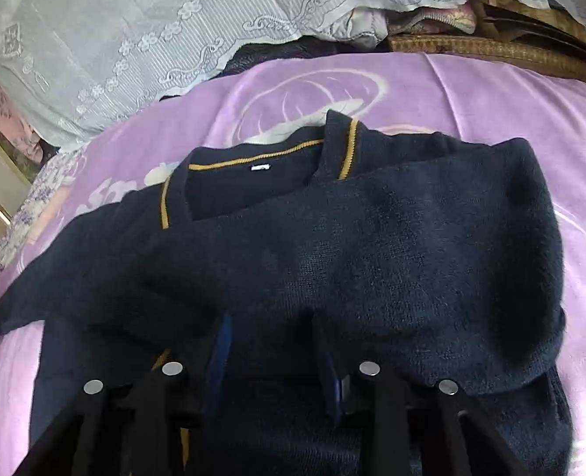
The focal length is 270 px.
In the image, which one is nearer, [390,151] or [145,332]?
[145,332]

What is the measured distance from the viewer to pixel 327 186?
15.9cm

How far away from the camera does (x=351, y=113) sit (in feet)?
0.668

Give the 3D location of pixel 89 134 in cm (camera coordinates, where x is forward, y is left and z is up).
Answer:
(61.5, 61.9, 33.1)

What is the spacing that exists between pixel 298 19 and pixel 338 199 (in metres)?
0.402

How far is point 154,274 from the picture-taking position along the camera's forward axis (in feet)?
0.499

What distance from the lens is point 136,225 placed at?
0.199 metres

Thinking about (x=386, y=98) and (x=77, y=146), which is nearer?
(x=386, y=98)

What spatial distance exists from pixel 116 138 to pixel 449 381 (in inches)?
20.89

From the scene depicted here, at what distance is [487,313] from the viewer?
0.271 ft

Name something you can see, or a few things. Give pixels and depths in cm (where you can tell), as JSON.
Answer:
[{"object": "lilac printed blanket", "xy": [489, 96]}, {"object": "small white neck label", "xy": [260, 167], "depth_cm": 20.6}]

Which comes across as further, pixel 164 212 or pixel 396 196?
pixel 164 212

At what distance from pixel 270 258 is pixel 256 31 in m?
0.457

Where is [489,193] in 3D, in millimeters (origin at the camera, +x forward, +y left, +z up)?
(110, -101, 23)

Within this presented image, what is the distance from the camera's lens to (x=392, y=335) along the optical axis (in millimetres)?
93

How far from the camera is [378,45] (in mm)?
353

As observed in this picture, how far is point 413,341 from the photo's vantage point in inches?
3.48

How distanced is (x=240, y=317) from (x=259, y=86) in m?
0.292
